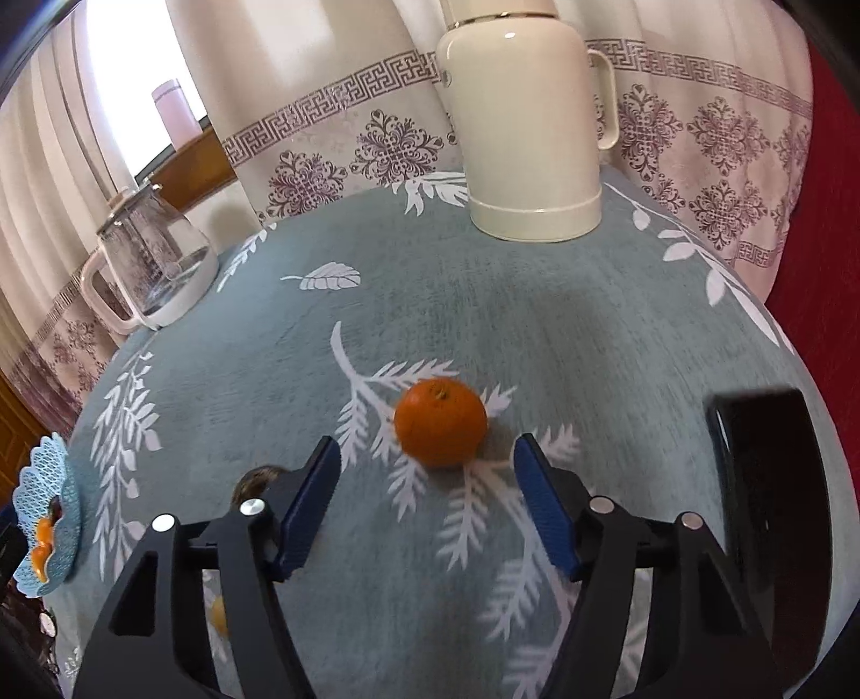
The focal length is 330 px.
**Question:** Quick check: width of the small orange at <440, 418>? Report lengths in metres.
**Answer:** That'd be about 0.038 m.

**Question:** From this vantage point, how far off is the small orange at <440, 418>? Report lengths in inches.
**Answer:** 5.1 in.

